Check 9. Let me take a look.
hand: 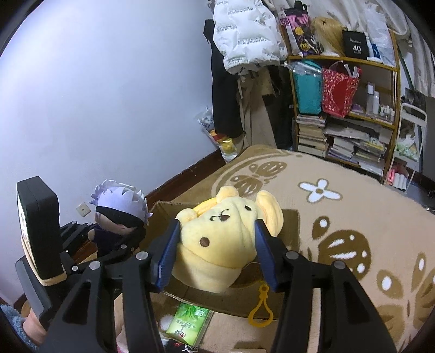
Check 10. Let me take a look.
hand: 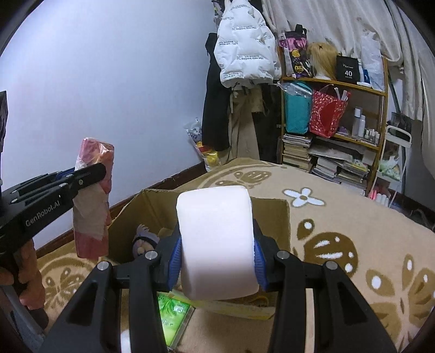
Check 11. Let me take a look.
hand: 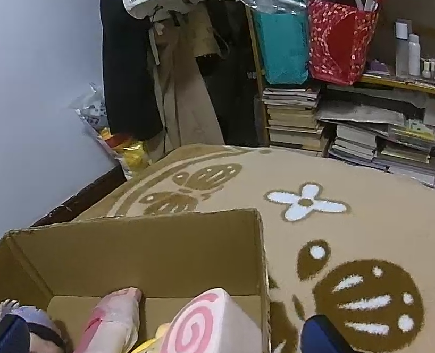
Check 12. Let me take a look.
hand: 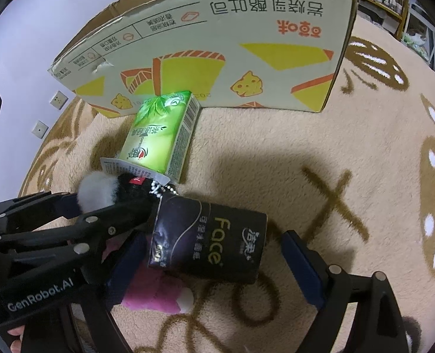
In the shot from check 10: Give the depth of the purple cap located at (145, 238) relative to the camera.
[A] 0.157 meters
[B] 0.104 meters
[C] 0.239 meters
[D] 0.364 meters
[C] 0.239 meters

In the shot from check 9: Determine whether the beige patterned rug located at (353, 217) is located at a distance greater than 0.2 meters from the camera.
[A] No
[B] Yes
[B] Yes

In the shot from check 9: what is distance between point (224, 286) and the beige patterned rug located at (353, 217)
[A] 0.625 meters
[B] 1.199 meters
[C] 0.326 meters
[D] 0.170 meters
[C] 0.326 meters

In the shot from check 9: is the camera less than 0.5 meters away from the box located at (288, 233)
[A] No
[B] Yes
[B] Yes

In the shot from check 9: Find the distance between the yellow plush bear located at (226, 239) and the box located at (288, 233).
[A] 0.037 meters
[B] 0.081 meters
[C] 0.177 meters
[C] 0.177 meters

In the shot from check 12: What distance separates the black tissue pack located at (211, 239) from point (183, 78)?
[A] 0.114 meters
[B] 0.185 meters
[A] 0.114 meters

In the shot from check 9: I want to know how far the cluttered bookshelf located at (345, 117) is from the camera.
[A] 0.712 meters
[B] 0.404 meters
[A] 0.712 meters

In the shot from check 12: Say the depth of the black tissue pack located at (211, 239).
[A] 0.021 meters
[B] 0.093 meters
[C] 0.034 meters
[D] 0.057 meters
[B] 0.093 meters

